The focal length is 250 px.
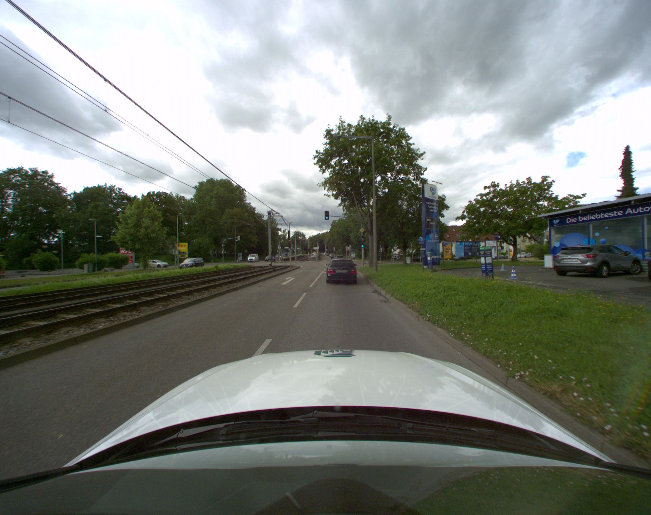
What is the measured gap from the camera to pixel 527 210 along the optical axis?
82.0 ft

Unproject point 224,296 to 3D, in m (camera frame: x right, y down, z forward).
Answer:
(-3.99, 1.50, 9.82)

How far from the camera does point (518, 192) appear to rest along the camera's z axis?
27.5m

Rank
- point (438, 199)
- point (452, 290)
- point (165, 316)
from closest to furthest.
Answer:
point (165, 316) → point (452, 290) → point (438, 199)

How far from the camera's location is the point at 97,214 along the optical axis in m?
50.6

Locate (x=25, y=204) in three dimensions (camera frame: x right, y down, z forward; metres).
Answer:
(-58.22, -10.25, 48.99)

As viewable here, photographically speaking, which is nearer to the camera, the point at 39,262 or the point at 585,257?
the point at 585,257

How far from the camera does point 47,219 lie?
4985 centimetres

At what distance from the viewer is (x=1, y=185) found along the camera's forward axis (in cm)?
4923

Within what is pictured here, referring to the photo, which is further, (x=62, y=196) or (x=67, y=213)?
(x=62, y=196)

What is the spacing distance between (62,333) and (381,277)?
12.2 meters

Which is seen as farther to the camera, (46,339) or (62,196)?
(62,196)

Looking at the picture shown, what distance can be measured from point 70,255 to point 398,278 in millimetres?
67392

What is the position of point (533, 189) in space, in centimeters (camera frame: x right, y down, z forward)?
(2279, -733, 2629)

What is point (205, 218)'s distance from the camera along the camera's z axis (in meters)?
64.4

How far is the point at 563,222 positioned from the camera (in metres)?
17.0

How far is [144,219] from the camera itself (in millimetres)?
30800

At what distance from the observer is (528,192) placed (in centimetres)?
2819

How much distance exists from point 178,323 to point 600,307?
28.9ft

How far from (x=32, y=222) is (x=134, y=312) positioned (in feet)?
222

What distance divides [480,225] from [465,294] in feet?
92.8

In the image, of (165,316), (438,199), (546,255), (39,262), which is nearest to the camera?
(165,316)

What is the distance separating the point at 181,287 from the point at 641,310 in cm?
1450
